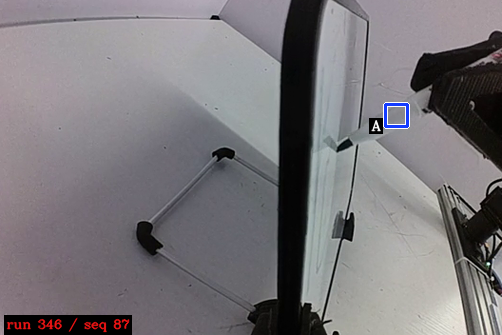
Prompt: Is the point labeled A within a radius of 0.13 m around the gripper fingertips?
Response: Yes.

